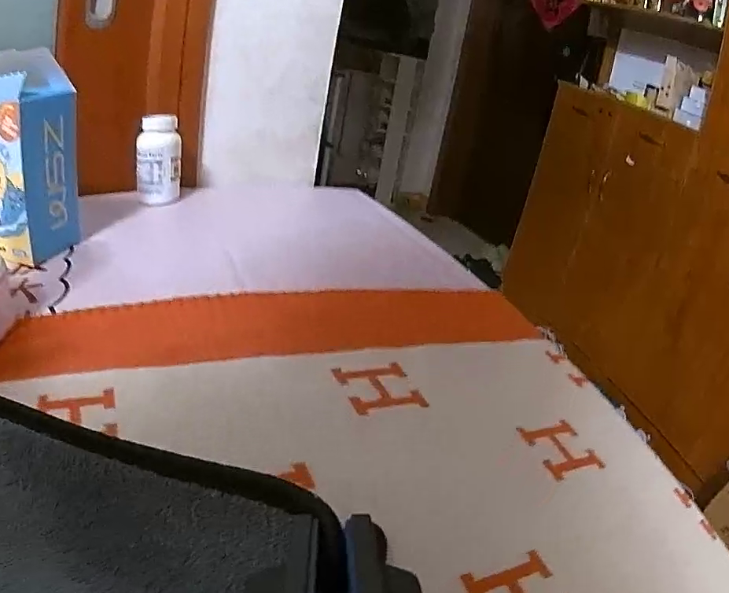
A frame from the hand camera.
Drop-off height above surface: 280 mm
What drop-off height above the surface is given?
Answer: 280 mm
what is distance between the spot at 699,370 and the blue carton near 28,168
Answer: about 1.730 m
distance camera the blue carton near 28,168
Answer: about 0.317 m
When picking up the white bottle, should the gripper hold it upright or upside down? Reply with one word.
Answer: Upright
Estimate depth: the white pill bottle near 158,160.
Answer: about 0.487 m
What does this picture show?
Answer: A room seen over a covered surface with a patterned cloth, a carton and a bottle on it, and wooden cabinets to the right.
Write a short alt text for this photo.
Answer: Carton and bottle on a cloth-covered surface in a room with wooden furniture.
